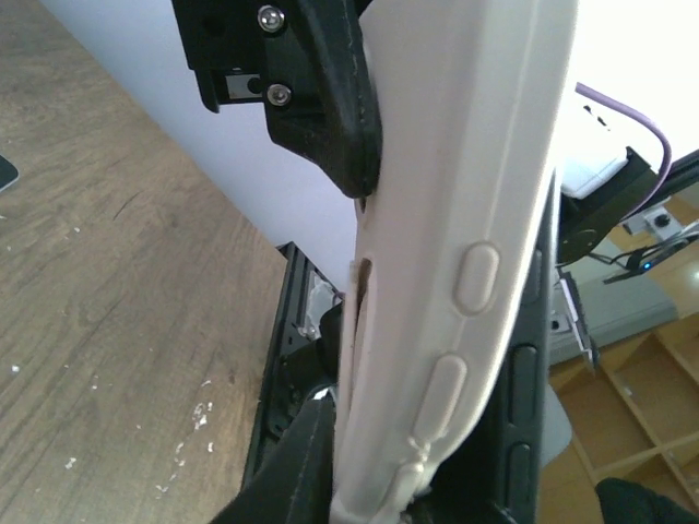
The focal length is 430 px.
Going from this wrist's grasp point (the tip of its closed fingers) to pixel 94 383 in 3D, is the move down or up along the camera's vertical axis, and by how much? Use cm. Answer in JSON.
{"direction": "down", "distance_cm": 6.2}

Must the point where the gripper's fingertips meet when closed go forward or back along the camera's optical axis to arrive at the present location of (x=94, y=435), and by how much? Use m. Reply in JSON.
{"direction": "forward", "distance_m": 0.229}

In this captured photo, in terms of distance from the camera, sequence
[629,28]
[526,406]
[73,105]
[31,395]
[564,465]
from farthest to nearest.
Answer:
1. [564,465]
2. [629,28]
3. [73,105]
4. [31,395]
5. [526,406]

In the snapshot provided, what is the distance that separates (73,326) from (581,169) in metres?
0.440

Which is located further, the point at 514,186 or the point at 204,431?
the point at 204,431

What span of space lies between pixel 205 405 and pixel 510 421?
1.390 feet

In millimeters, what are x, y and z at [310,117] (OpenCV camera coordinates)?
(-13, -44, 126)

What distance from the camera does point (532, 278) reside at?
6.1 cm

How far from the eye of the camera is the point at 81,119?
0.497m

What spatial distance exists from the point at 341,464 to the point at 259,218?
753 mm

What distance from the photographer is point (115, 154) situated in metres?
0.515

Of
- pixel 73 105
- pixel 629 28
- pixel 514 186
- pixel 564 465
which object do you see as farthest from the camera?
pixel 564 465

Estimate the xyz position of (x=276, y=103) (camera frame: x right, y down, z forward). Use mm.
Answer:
(-23, -48, 127)

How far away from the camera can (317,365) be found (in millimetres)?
531

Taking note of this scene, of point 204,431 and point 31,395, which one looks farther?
point 204,431

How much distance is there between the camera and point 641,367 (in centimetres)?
341.8

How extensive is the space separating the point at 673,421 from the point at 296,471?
3923mm

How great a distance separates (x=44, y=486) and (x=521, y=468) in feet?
1.102

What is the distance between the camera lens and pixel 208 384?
45.1cm

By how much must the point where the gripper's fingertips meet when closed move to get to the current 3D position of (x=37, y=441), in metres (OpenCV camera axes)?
(-0.218, 0.086, 0.196)

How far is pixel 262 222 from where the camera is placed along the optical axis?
0.793 metres

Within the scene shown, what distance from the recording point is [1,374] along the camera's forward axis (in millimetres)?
294

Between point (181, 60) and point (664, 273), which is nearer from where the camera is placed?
point (181, 60)

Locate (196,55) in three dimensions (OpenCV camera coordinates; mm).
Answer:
(-51, -68, 136)

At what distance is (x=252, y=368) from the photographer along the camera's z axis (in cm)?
52.7

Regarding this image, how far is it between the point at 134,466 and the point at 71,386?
8.0 centimetres

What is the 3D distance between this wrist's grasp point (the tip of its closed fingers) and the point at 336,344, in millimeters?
418
